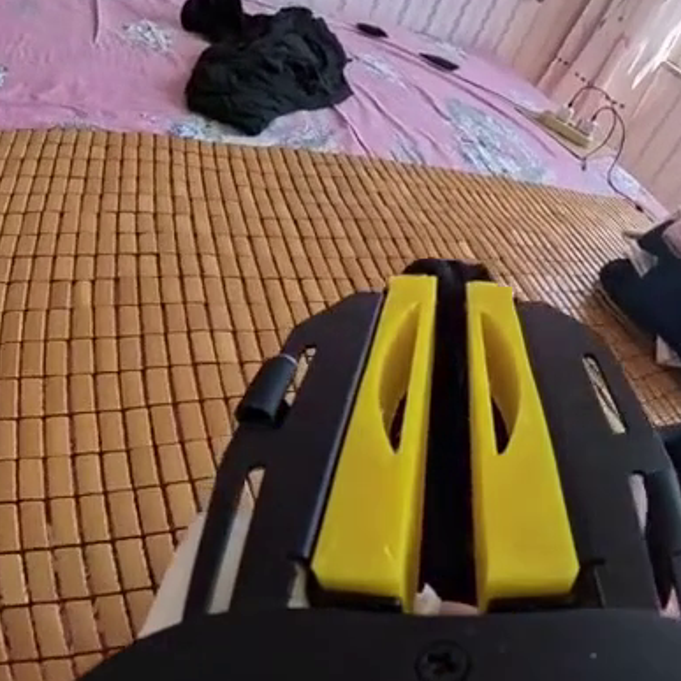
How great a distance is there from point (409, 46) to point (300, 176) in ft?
3.586

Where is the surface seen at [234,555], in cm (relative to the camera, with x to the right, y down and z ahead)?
(-1.7, 3.2, 7.3)

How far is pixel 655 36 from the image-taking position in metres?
1.610

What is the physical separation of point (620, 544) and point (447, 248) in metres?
0.763

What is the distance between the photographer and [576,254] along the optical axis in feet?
3.023

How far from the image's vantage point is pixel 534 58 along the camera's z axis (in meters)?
2.026

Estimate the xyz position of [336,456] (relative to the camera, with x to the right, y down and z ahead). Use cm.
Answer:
(-0.1, 1.9, 8.1)

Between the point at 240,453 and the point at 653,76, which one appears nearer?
the point at 240,453

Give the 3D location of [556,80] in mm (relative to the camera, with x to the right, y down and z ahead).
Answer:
(1011, -1266, 2018)

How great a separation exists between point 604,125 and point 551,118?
7.52 inches

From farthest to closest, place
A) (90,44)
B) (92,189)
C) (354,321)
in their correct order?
(90,44) > (92,189) > (354,321)

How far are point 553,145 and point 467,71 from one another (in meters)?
0.480

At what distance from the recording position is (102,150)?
69.1 centimetres

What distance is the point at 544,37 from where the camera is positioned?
193.9 cm

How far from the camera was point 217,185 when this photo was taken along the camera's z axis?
2.359 ft

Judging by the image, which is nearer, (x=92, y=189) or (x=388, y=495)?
(x=388, y=495)

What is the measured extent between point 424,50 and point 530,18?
2.480 ft

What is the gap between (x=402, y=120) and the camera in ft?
3.595

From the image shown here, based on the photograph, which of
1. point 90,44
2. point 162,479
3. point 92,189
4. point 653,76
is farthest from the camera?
point 653,76

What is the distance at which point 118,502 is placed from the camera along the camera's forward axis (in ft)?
1.305

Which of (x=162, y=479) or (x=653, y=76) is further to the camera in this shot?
(x=653, y=76)

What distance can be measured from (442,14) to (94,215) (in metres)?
1.841

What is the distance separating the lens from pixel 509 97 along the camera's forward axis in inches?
60.24
